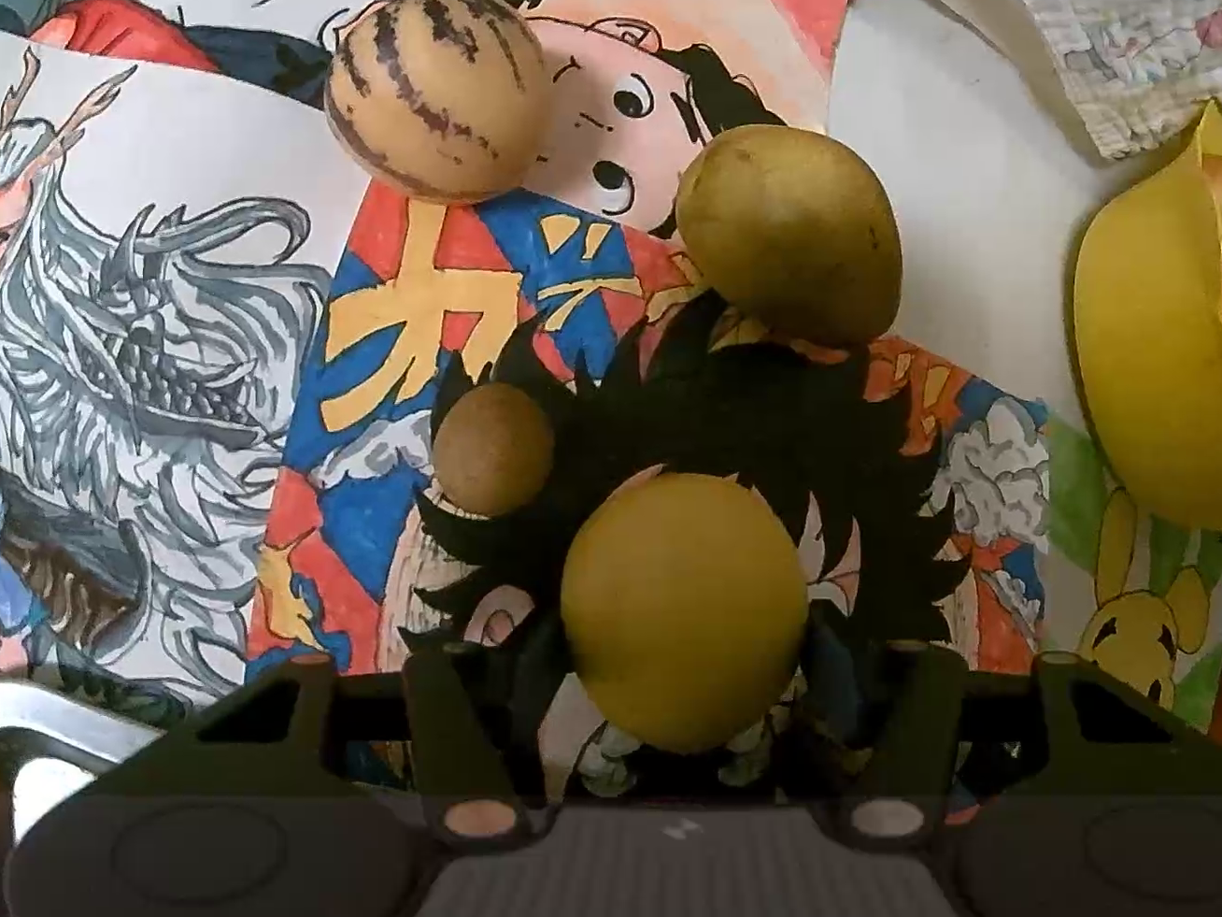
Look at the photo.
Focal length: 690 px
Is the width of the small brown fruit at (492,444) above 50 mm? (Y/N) N
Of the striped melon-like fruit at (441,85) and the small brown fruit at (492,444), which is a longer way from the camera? the small brown fruit
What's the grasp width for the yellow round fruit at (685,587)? approx. 48 mm
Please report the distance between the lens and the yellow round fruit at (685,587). approx. 126 mm
